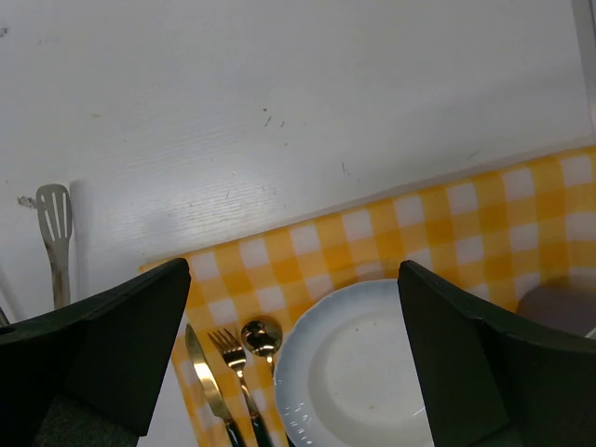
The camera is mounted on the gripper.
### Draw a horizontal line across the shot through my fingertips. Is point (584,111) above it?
yes

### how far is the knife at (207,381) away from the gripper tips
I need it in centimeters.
28.9 centimeters

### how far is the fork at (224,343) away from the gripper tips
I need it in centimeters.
25.7 centimeters

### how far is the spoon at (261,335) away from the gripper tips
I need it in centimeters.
23.2 centimeters

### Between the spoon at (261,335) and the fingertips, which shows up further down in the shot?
the spoon at (261,335)

